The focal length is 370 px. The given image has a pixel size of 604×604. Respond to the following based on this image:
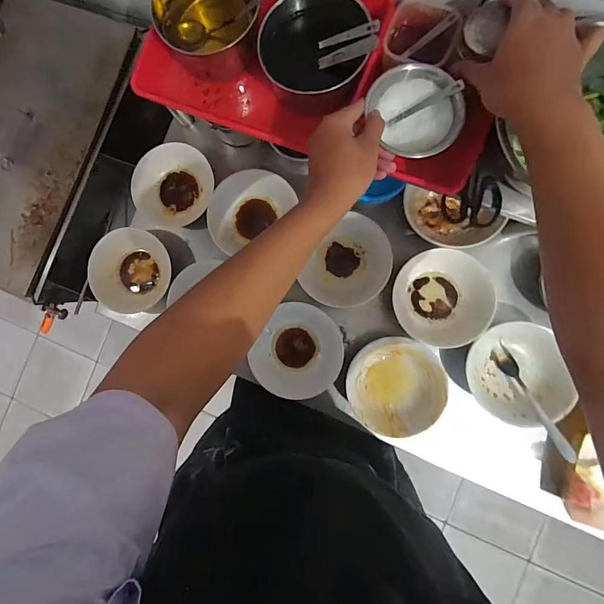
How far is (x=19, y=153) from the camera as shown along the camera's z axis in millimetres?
685

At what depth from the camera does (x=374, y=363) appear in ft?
2.200

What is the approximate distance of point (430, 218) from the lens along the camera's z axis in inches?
25.58

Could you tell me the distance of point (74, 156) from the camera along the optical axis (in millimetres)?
675

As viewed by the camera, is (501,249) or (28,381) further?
(28,381)

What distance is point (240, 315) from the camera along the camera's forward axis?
1.168 ft

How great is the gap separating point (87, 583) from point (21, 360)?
5.747 ft

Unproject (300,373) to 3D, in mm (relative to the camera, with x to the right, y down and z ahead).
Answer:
(-7, 121, 669)

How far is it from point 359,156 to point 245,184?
0.304 meters

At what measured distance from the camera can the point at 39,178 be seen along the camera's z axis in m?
0.680

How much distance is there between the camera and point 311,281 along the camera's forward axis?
68.1 cm

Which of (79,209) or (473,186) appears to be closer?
(473,186)

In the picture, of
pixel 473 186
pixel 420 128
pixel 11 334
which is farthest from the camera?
pixel 11 334

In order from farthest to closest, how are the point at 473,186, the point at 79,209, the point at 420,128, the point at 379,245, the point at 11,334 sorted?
the point at 11,334, the point at 79,209, the point at 379,245, the point at 473,186, the point at 420,128

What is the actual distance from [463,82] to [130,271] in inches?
23.41

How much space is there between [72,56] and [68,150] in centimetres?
25.0

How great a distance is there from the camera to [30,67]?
698 mm

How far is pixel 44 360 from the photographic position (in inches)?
61.78

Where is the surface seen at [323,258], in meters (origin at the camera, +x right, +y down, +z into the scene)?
(0.034, -0.081, 0.675)

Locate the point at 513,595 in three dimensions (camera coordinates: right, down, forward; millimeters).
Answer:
(714, 1002, 1500)

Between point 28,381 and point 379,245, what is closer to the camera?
point 379,245

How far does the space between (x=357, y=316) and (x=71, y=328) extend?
57.07 inches

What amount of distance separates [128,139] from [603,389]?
854 mm
